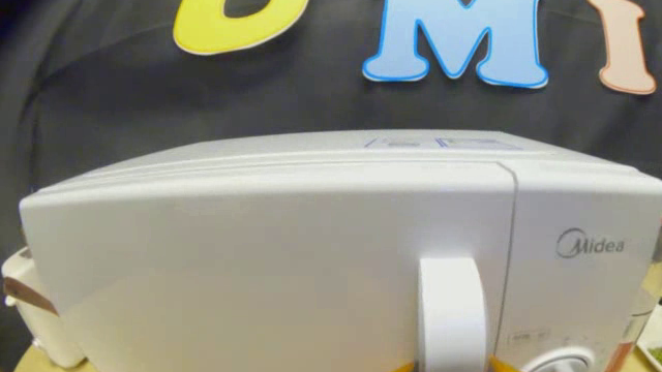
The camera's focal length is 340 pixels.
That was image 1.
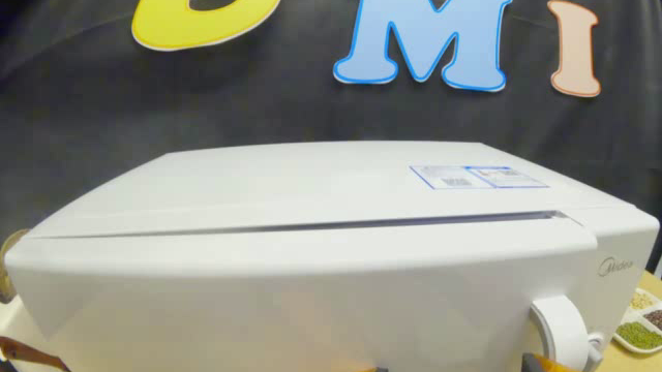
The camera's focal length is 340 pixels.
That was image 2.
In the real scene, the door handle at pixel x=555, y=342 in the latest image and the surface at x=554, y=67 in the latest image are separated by 77.0 centimeters, point to point.
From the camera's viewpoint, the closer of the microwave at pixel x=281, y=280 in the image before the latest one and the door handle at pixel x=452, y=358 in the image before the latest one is the door handle.
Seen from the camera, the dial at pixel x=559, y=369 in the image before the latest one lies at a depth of 10.1 centimeters.
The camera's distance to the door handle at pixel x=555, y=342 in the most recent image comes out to 10.3 centimeters.
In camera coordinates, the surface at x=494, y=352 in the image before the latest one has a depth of 11.1 centimeters.
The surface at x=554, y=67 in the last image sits 60.6 centimeters from the camera.
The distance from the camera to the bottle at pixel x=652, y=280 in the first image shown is 15.1 centimeters.
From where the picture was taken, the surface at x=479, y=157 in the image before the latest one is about 12.6 centimeters away.
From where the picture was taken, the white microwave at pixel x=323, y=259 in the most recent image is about 12.1 centimeters away.
